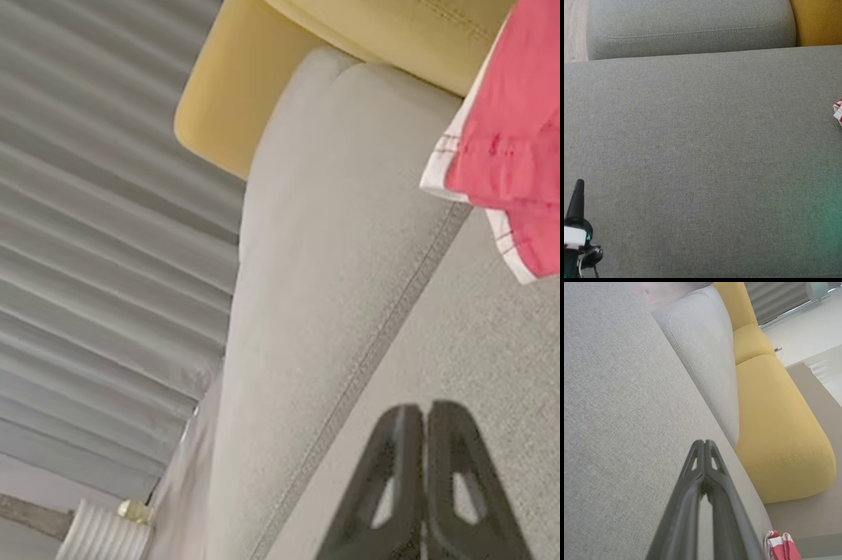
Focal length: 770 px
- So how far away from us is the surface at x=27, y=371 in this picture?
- The surface at x=27, y=371 lies at roughly 4.22 meters from the camera.
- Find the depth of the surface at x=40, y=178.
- The surface at x=40, y=178 appears at a camera distance of 3.93 meters.
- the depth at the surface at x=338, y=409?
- From the viewpoint of this photo, the surface at x=338, y=409 is 0.66 meters away.
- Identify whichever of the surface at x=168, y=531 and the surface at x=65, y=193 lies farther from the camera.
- Comparing how far the surface at x=168, y=531 and the surface at x=65, y=193 are from the camera, the farther is the surface at x=65, y=193.
